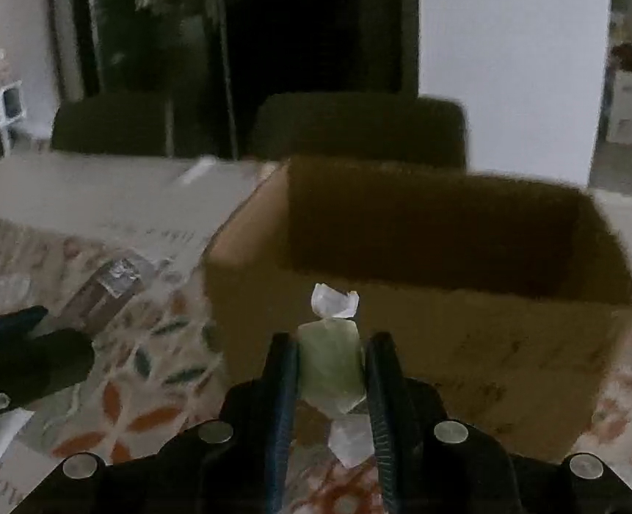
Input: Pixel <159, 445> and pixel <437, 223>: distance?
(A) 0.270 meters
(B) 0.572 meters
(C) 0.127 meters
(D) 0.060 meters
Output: (A) 0.270 meters
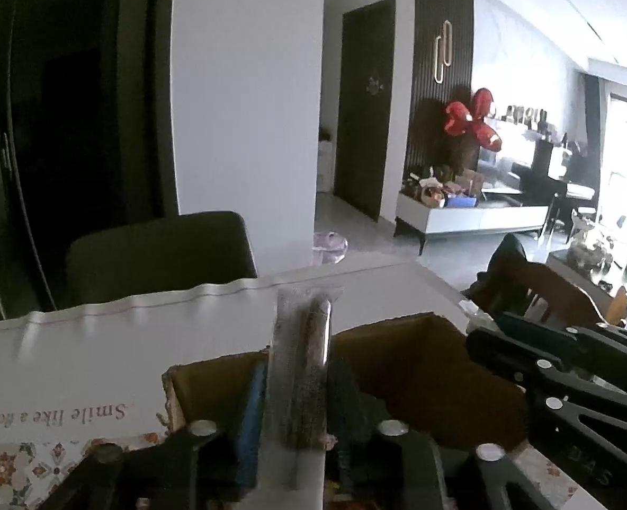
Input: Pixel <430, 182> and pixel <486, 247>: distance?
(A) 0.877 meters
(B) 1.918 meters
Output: (A) 0.877 meters
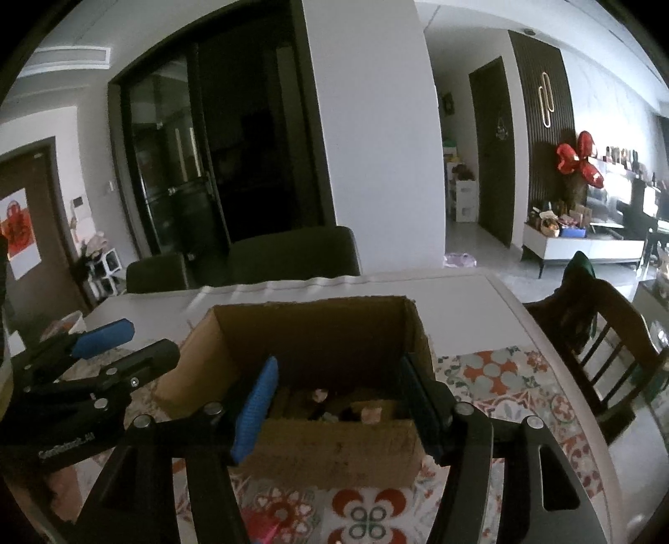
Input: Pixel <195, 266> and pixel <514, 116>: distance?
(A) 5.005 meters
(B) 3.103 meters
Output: (B) 3.103 meters
